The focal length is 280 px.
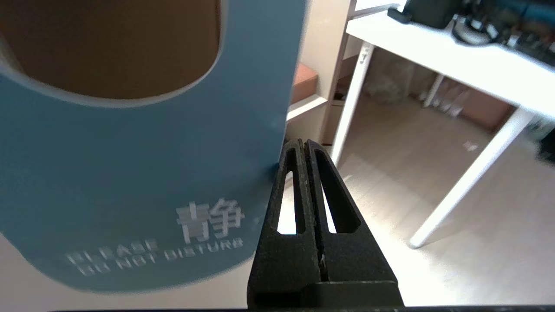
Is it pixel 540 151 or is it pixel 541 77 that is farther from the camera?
pixel 540 151

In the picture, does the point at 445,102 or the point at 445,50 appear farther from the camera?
the point at 445,102

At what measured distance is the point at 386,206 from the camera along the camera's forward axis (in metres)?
1.299

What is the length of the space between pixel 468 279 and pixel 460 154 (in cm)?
78.6

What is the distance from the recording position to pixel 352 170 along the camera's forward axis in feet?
4.753

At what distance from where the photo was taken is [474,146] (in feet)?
5.462

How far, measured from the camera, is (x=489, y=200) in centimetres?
137.1

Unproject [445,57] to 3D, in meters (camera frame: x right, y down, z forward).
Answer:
(0.454, -0.279, 0.736)

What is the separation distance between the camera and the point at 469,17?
0.886 m

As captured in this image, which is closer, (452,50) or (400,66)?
(452,50)

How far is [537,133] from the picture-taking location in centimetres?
176.9

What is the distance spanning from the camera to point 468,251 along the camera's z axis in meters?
1.164

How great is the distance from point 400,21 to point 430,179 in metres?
0.867

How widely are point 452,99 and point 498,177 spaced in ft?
1.931

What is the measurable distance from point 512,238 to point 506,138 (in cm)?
76.6

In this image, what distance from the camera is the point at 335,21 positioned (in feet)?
2.996

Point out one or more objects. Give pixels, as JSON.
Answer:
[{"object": "sign", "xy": [130, 173]}]

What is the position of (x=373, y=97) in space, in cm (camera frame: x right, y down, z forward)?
(67.5, -44.5, 192.2)
